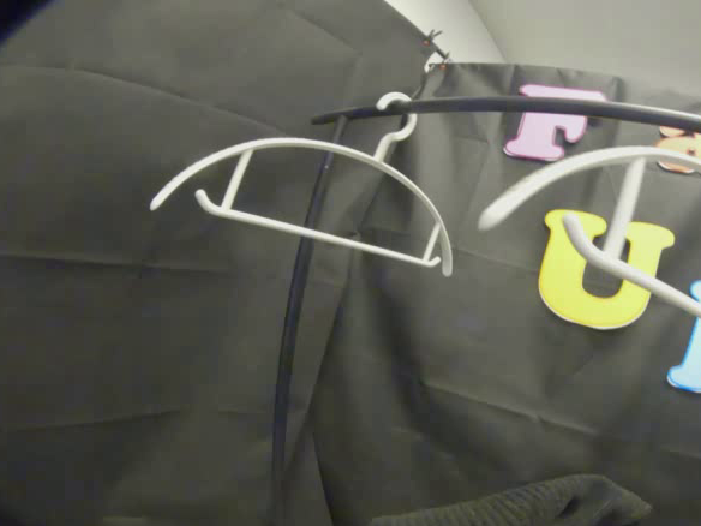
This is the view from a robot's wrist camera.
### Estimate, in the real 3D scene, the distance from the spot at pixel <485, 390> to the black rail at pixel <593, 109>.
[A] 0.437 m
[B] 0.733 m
B

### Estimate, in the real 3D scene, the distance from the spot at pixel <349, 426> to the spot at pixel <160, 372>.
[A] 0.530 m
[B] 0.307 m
A

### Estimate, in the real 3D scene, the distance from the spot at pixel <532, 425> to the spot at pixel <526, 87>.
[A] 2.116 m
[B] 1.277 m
B

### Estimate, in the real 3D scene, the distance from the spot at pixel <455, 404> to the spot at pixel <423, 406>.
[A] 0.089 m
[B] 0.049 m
A

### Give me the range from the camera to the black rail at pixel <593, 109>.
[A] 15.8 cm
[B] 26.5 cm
B

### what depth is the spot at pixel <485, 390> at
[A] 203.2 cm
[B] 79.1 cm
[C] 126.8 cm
B

